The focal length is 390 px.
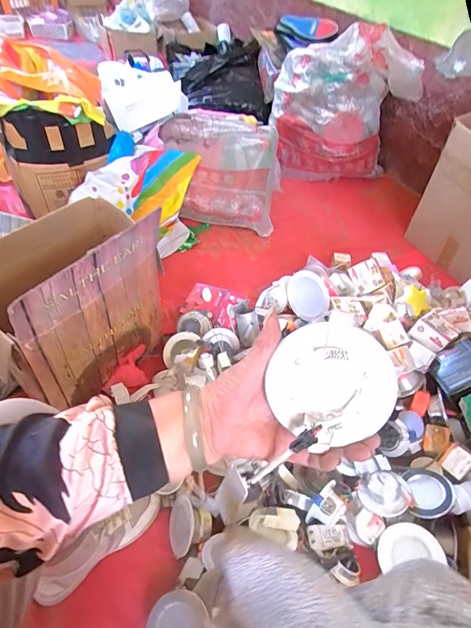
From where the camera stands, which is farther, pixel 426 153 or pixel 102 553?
pixel 426 153

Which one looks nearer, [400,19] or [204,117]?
[204,117]

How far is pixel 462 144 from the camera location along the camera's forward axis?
1126mm

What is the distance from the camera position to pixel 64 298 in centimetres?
59.5

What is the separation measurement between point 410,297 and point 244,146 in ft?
2.435

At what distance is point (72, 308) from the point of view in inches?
24.58

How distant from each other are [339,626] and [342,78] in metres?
1.482

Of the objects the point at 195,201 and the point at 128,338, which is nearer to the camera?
the point at 128,338

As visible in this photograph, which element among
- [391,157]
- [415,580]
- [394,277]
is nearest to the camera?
[415,580]

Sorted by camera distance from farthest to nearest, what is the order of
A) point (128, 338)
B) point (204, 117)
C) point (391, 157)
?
point (391, 157) → point (204, 117) → point (128, 338)

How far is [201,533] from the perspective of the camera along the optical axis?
0.701 m

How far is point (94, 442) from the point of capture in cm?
30.3

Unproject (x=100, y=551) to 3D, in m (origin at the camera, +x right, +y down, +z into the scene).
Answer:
(-0.232, 0.408, 0.663)

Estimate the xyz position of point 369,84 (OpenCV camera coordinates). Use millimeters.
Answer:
(471, -807, 1354)

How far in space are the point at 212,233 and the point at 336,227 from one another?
0.503 metres

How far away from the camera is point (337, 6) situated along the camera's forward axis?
177.6 centimetres

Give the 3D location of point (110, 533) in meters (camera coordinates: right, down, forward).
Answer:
(-0.218, 0.382, 0.670)

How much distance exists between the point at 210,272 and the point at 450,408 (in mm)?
779

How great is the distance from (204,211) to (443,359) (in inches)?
33.84

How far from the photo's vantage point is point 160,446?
324 mm

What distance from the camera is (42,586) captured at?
0.611m

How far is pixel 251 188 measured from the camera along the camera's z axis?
1.303 m

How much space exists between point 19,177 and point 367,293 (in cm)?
113.1
